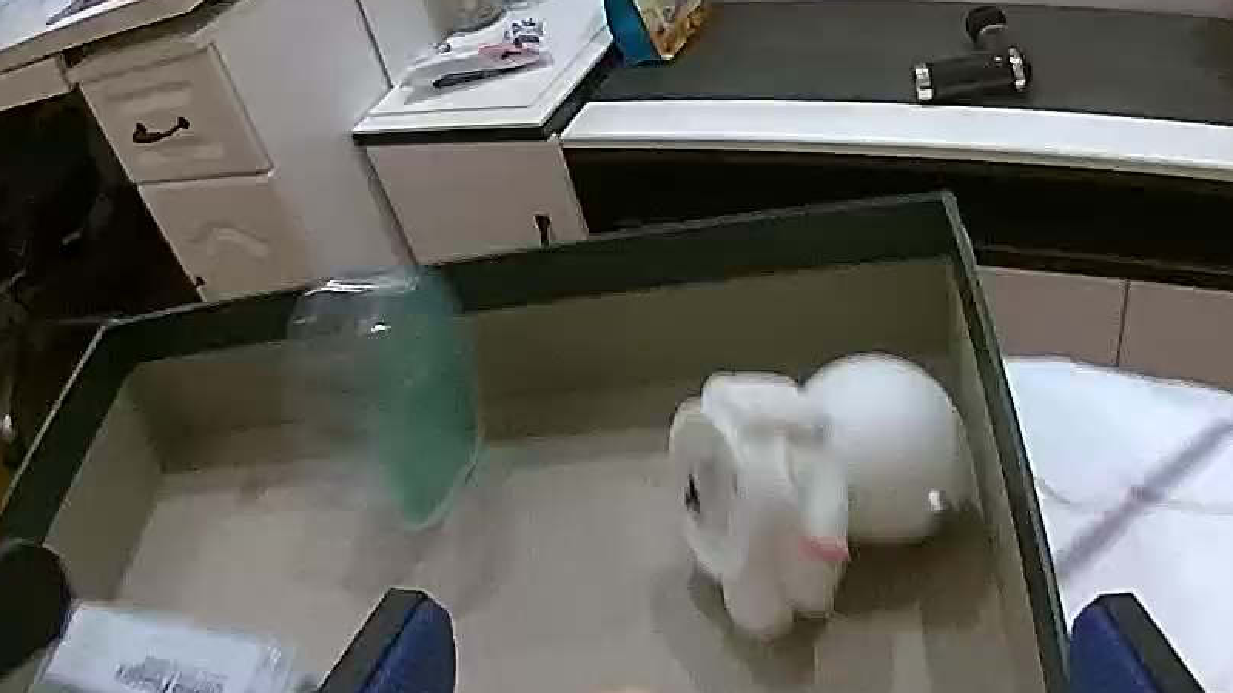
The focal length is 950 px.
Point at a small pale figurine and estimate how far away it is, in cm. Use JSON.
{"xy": [786, 468], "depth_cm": 20.1}
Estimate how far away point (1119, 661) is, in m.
0.097
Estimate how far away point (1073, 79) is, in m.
0.983
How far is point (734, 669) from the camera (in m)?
0.215
